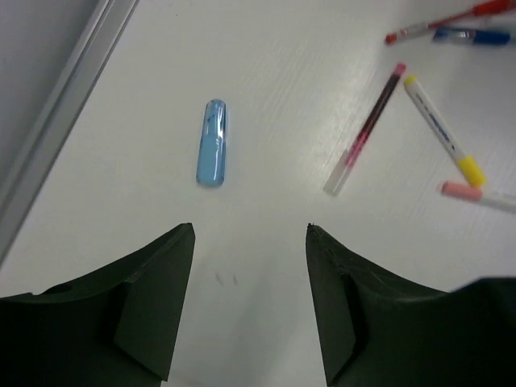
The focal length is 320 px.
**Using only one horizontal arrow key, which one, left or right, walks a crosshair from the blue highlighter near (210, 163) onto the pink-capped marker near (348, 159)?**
Right.

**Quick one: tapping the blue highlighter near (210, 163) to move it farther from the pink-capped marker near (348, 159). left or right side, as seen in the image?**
Right.

